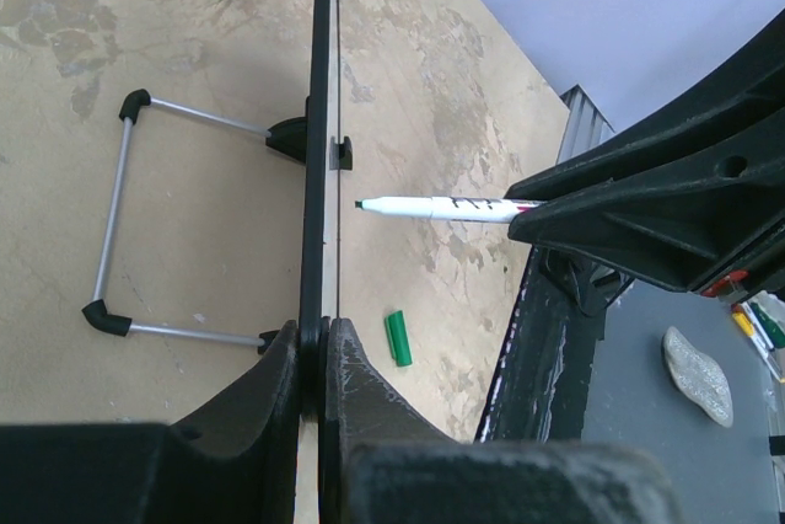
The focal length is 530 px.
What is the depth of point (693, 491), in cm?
58.2
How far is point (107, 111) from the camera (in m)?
0.328
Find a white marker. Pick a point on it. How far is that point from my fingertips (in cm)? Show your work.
Where the fingertips would meet: pixel (322, 332), depth ≈ 14.8 cm
White marker: pixel (424, 207), depth ≈ 22.1 cm
Ahead = object depth - fingertip depth = 22.1 - 14.8 = 7.3 cm
Right of the fingertips ≈ 3.9 cm
Down from the fingertips ≈ -4.0 cm
Total distance = √(ahead² + right² + down²) = √(7.3² + 3.9² + (-4.0)²) = 9.2 cm
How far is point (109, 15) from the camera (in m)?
0.354
